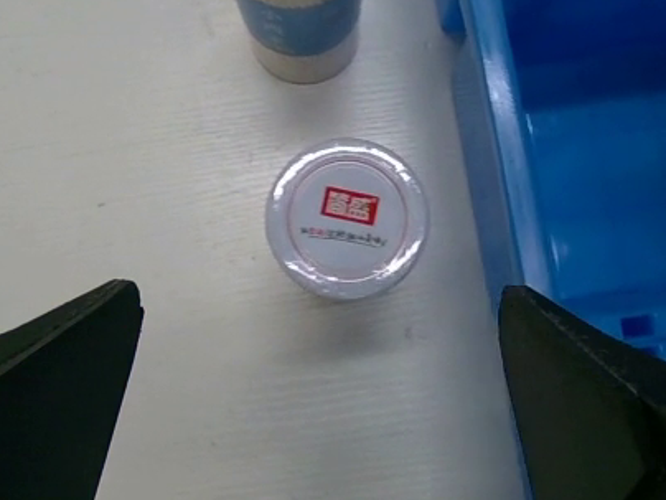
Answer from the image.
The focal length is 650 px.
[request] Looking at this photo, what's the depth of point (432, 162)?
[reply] Approx. 33.9 cm.
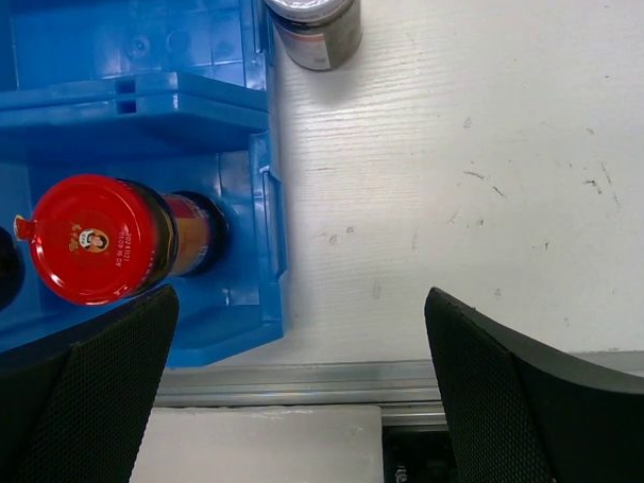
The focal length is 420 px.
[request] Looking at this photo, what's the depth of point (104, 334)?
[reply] Approx. 10.0 cm.
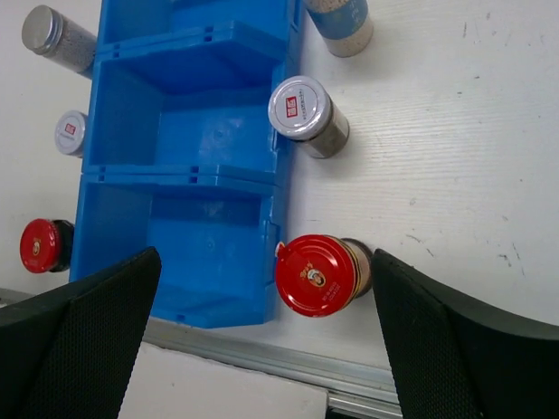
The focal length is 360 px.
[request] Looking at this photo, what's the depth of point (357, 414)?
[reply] Approx. 38.0 cm.
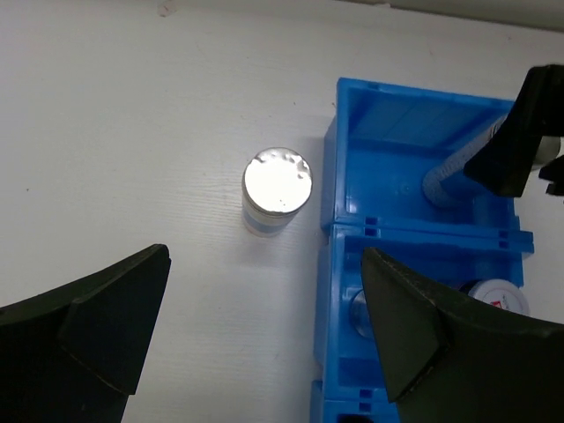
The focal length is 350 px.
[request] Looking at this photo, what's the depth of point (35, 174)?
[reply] Approx. 41.4 cm.
